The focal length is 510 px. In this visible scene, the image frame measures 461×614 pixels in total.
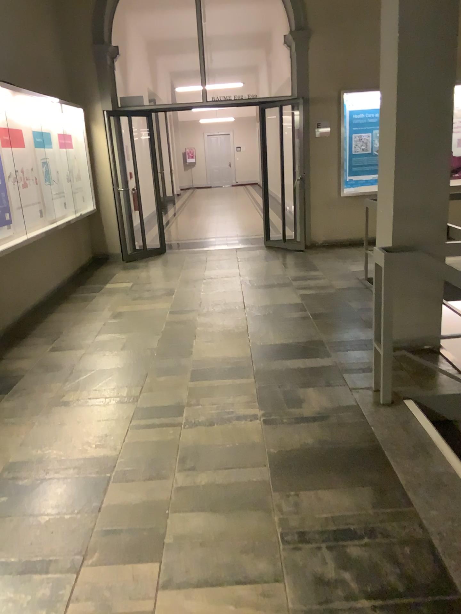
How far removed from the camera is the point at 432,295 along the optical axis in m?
3.65

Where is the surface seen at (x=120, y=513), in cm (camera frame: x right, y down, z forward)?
(-47, 92, 220)

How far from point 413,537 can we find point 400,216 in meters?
2.20

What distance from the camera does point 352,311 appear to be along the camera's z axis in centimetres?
462

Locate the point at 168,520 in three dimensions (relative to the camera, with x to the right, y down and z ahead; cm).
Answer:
(-26, 92, 213)

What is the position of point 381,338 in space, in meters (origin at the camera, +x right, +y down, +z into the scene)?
(0.89, 0.22, 2.97)

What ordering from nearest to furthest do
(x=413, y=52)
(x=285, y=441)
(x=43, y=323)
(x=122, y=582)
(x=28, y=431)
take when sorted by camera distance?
(x=122, y=582), (x=285, y=441), (x=28, y=431), (x=413, y=52), (x=43, y=323)

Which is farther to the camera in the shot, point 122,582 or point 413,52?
point 413,52

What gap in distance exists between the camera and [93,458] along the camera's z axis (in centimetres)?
260

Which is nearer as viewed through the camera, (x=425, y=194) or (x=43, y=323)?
(x=425, y=194)

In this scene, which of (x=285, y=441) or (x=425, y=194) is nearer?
(x=285, y=441)

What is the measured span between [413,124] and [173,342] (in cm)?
236

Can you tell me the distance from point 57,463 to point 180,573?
1.01 meters

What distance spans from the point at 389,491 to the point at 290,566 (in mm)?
612

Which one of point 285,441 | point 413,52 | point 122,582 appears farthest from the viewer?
point 413,52

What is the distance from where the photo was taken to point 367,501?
2180 millimetres

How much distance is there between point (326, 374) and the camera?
343 centimetres

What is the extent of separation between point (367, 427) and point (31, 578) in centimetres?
175

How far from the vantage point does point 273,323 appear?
14.5 ft

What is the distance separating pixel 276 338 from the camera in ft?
13.4

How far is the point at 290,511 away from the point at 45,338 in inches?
116

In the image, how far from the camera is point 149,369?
365 centimetres

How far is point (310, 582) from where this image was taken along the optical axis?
1789 millimetres
